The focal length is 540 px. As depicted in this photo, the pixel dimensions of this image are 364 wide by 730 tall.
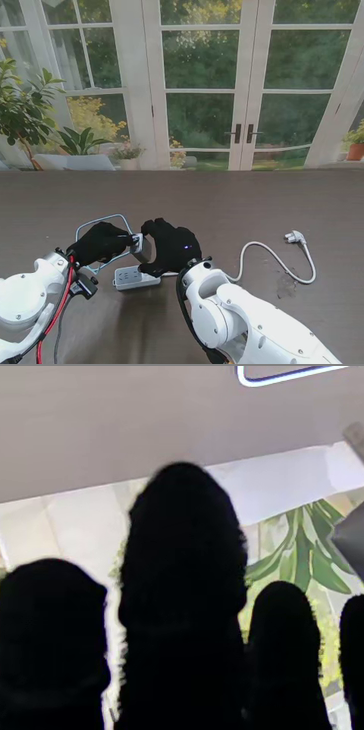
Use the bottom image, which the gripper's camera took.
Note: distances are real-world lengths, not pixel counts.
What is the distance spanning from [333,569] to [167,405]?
1.196 feet

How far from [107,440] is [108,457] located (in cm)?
4.1

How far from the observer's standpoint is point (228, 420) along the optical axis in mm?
437

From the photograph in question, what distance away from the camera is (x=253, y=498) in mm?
603

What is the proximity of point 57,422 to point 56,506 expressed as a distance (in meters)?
0.170

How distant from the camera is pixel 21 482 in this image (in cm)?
44.7

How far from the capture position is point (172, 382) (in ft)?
1.094

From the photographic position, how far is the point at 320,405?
470 mm

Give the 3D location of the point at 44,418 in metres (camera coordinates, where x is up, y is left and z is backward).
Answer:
(0.076, 0.079, -0.335)

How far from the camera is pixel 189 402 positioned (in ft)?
1.219

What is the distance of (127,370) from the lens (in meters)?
0.299

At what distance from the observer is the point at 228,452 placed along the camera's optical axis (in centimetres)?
54.4

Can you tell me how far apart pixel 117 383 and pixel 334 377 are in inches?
7.12

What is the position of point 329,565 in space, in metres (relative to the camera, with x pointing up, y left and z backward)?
(-0.021, -0.183, -0.648)

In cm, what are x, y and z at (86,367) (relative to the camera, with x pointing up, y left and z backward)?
(9.1, 4.7, -28.5)

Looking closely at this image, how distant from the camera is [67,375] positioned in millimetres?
287
